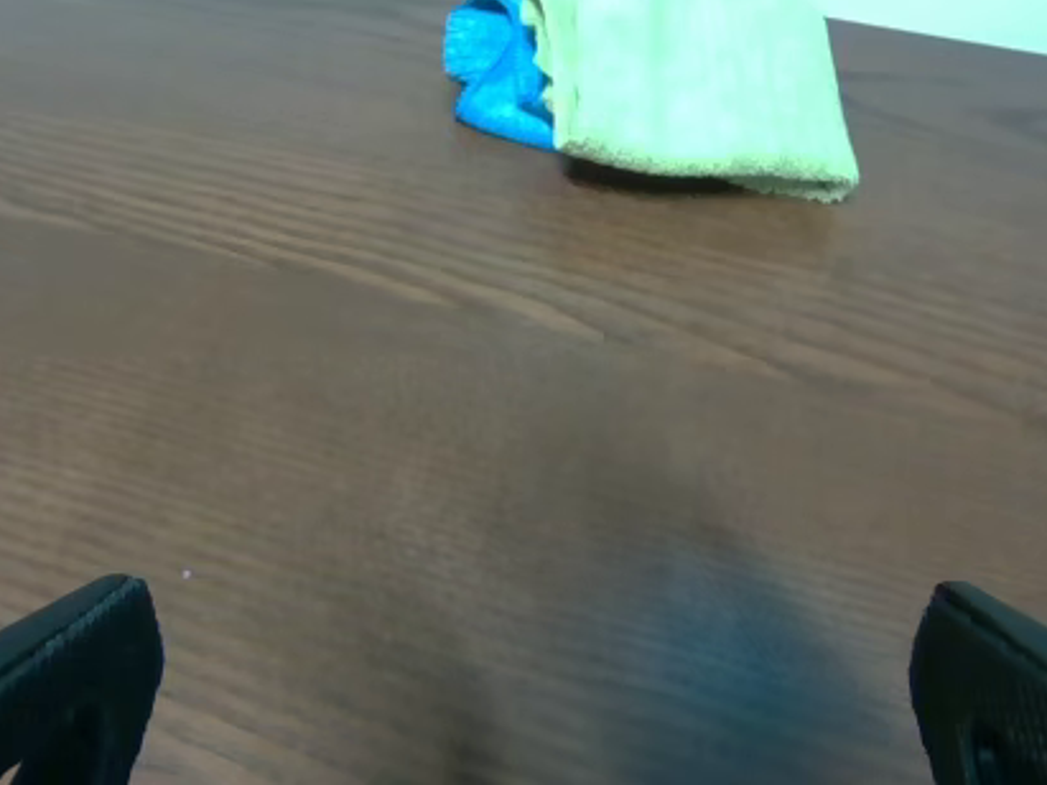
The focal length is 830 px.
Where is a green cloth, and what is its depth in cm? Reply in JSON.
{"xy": [683, 57], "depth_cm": 38.2}
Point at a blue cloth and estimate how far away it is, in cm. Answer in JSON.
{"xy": [503, 108], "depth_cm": 41.3}
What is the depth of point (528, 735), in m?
0.218
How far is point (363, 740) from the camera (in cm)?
21.5
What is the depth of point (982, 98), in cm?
49.4
